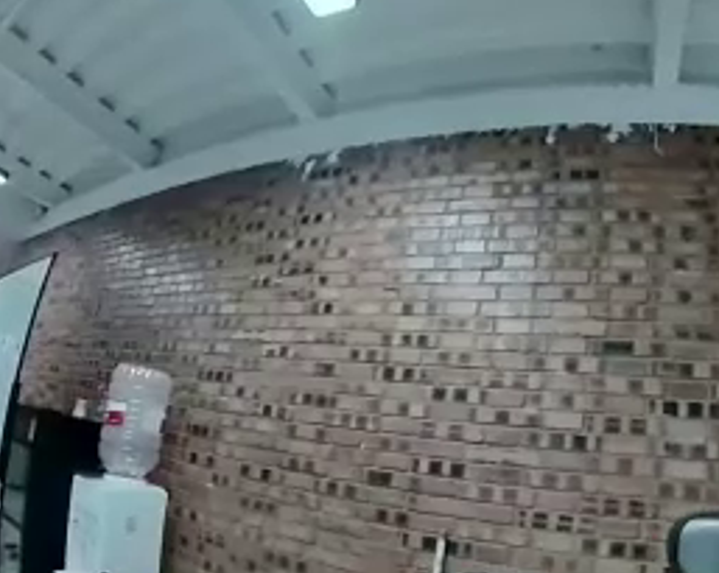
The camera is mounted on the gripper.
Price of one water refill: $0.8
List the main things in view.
Brick wall, ceiling beams, ceiling light, water dispenser, large clear bottle
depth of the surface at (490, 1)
Approximately 161 centimetres.
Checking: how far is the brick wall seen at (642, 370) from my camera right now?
About 103 centimetres.
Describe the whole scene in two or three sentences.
The view is tilted up at a brown brick wall with scattered darker bricks, beneath a pale ceiling with beams and a bright light. At the lower left, a white water dispenser holds a large clear bottle, next to something dark. A grey rounded object with a dark edge shows at the lower right corner.
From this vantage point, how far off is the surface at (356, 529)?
Roughly 127 centimetres.
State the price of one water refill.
One water refill costs $0.8.
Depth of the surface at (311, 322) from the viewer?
It's roughly 170 centimetres from the lens.
